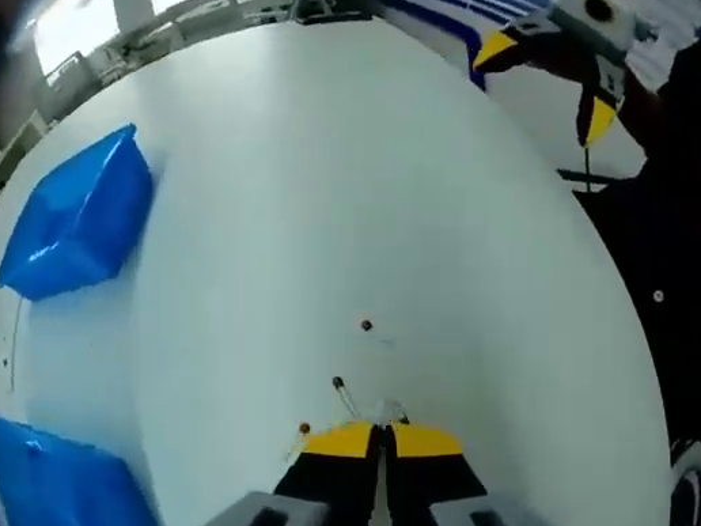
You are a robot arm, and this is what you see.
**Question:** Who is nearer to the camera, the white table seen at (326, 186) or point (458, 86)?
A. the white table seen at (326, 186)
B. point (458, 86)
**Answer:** A

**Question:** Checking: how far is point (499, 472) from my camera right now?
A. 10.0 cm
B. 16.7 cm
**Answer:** A

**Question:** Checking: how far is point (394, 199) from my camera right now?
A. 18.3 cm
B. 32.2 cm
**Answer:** A

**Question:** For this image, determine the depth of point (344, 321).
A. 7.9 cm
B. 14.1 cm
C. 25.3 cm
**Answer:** B

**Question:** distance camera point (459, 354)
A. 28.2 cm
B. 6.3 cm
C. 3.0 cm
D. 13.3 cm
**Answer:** D

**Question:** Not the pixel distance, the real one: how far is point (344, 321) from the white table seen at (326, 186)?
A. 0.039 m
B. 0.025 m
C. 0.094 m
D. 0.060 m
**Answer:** C

